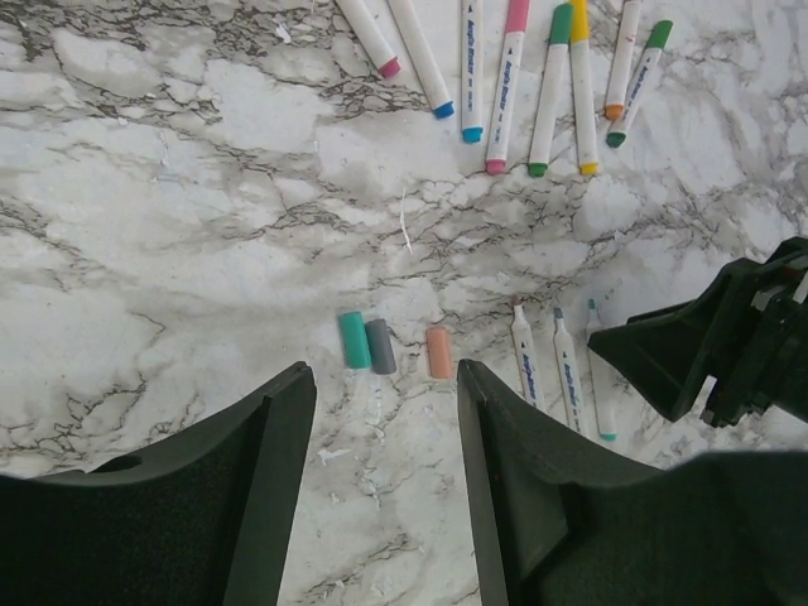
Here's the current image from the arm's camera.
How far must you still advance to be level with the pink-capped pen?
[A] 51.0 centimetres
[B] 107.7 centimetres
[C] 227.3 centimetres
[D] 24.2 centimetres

[D]

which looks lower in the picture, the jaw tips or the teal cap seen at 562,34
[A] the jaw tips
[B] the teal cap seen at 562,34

[A]

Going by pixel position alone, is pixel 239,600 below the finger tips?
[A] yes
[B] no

[A]

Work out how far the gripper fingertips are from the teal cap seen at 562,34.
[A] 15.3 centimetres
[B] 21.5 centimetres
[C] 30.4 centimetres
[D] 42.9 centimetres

[C]

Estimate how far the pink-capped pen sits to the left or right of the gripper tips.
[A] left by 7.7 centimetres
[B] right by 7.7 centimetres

[B]

